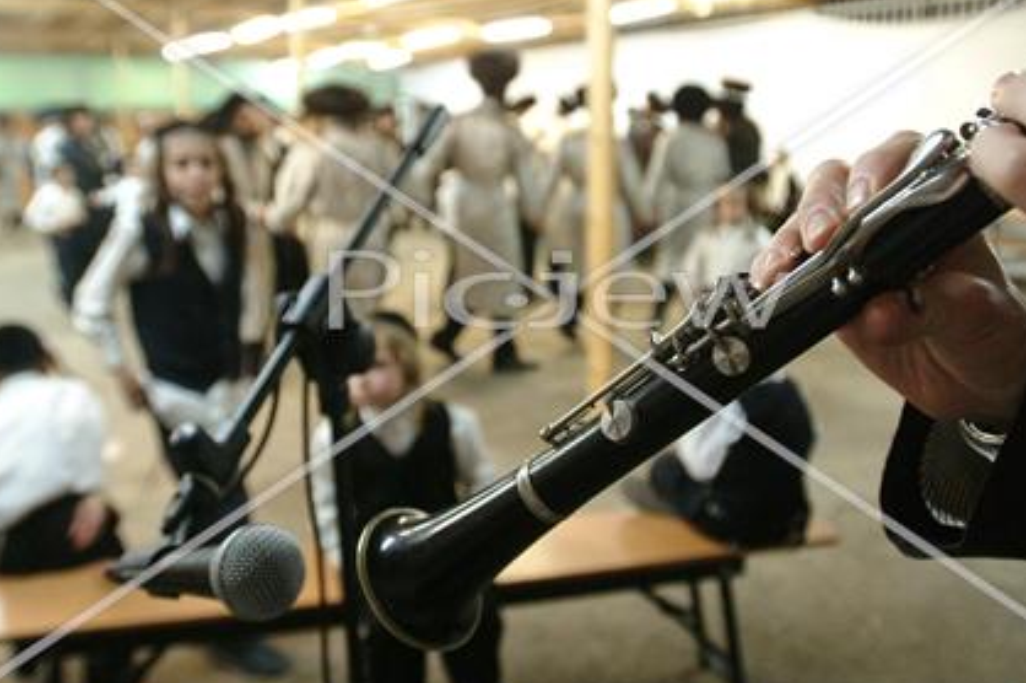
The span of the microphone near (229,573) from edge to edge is 0.045m.
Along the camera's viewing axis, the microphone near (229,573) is 0.676m out.
